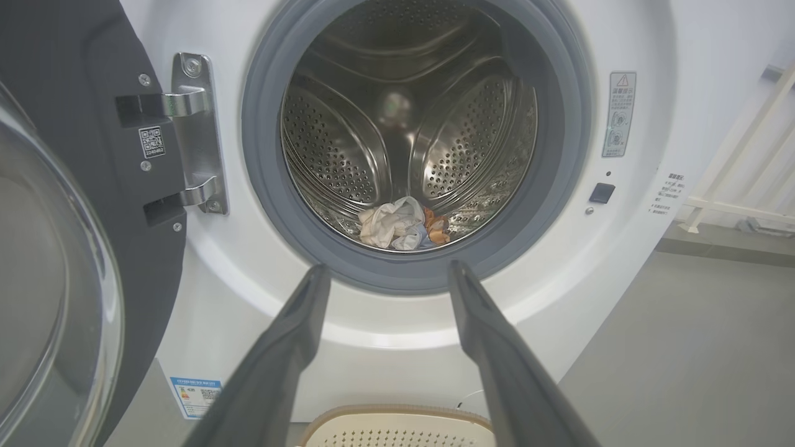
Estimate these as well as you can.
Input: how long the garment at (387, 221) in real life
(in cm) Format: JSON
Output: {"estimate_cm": 10}
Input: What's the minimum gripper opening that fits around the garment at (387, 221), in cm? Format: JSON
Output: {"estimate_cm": 5}
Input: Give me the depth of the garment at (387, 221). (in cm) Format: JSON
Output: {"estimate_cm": 46}
